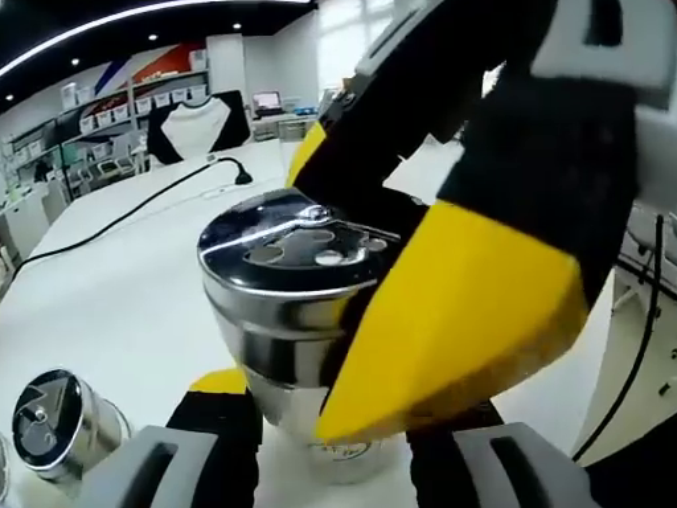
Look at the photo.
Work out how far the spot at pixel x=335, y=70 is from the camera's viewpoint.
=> 3405 millimeters
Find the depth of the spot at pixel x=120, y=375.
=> 144 millimeters
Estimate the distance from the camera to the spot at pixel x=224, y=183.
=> 541 millimeters
